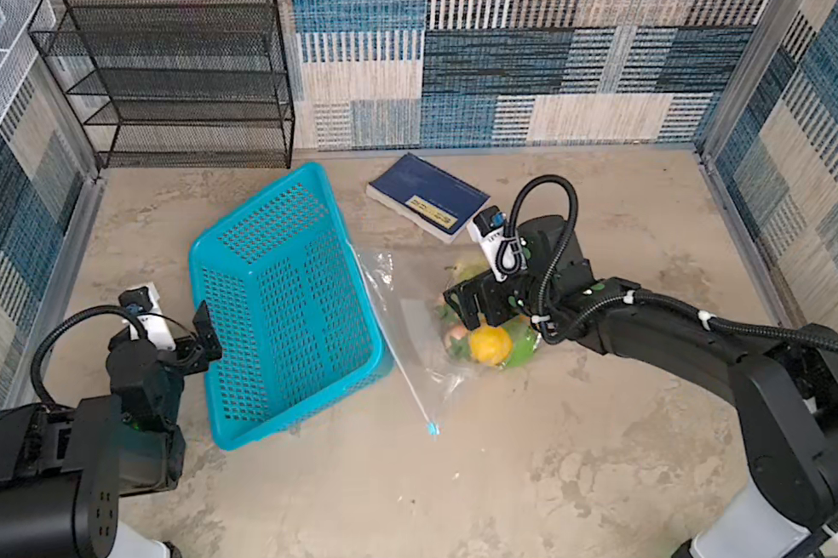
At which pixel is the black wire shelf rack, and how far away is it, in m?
(158, 72), 1.118 m
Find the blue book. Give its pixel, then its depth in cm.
(427, 196), 114.5 cm
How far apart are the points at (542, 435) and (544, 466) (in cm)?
4.0
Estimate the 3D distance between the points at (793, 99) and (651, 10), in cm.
26.0
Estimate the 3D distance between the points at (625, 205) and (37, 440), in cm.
98.5
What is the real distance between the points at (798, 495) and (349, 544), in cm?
51.7
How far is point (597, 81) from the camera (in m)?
1.157
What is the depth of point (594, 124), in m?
1.235
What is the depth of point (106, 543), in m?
0.476
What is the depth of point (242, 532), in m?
0.816
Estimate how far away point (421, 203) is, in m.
1.133
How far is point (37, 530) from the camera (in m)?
0.447
